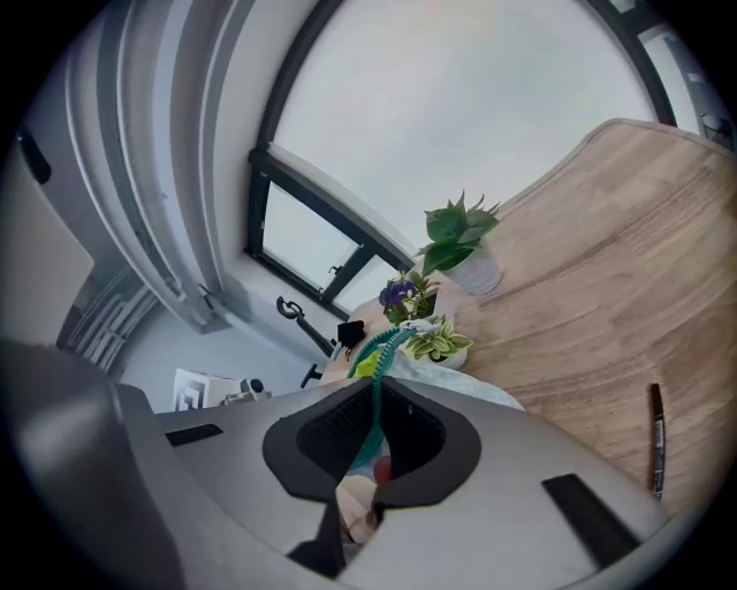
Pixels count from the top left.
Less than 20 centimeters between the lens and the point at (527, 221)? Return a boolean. False
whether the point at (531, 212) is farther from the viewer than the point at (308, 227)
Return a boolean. False
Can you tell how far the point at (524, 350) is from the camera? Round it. 18 centimeters
